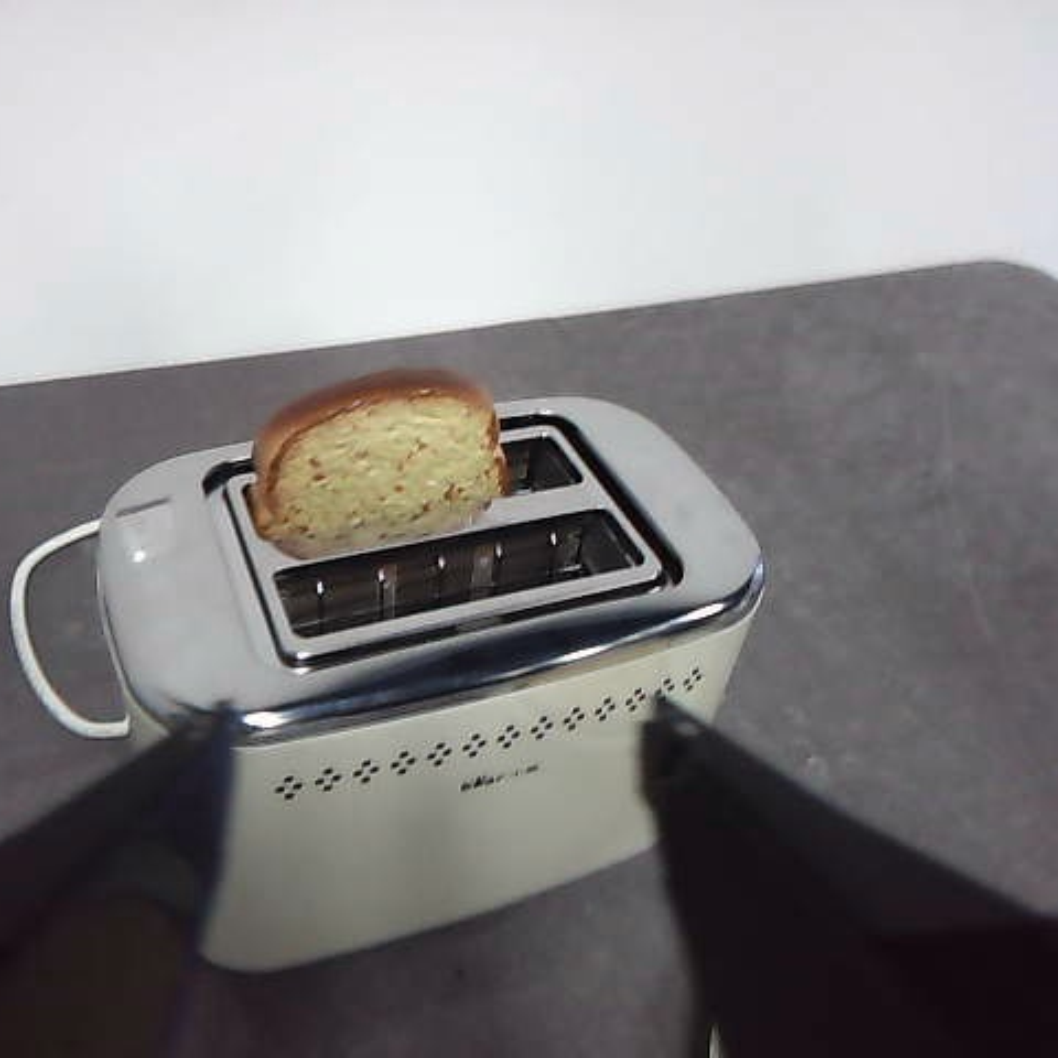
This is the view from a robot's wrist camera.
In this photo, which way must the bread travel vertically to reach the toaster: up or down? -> down
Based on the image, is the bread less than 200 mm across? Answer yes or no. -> yes
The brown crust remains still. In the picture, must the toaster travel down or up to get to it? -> up
